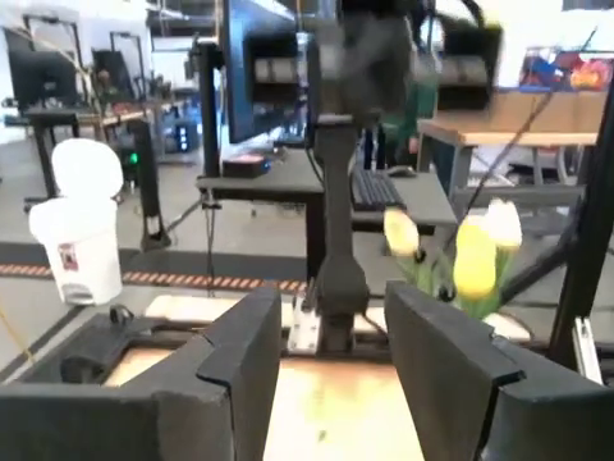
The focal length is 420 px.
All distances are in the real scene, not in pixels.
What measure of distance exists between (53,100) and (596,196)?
14.817 feet

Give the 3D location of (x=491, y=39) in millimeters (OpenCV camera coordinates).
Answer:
(120, -124, 271)

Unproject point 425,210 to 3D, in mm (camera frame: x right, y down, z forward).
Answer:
(353, -59, 1251)

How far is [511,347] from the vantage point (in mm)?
69

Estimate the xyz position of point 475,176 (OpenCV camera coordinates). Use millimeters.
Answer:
(927, -300, 2308)

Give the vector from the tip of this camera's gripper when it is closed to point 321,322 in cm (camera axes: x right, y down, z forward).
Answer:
(1.7, 13.6, 59.8)

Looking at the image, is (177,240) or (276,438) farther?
(177,240)

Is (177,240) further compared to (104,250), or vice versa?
(177,240)

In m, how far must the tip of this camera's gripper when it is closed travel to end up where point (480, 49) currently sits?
0.242

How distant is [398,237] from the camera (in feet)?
1.397

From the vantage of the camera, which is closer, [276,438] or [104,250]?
[276,438]

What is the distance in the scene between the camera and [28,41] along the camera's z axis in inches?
153.45

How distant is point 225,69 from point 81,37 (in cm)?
460.9

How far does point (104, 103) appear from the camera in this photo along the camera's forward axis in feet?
15.059

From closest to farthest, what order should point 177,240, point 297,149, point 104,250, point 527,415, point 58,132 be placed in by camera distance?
1. point 527,415
2. point 297,149
3. point 104,250
4. point 177,240
5. point 58,132

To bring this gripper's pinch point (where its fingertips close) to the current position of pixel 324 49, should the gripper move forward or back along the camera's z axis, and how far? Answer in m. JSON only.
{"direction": "forward", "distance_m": 0.158}

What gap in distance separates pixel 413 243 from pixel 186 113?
18.988 ft

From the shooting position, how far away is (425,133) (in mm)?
2597

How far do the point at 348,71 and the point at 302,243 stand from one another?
303.8cm

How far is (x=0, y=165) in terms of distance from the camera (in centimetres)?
525.8

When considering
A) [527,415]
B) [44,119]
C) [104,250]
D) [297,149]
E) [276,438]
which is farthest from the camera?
[44,119]

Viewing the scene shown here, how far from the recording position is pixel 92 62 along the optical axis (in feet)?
15.606

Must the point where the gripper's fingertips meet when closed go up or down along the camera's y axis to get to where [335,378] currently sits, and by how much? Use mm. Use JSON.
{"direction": "down", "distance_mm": 216}

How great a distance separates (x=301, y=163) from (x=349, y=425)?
3.440ft

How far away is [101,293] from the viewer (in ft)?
8.027

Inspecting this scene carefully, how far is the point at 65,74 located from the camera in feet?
12.677

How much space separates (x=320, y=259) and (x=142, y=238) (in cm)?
247.6
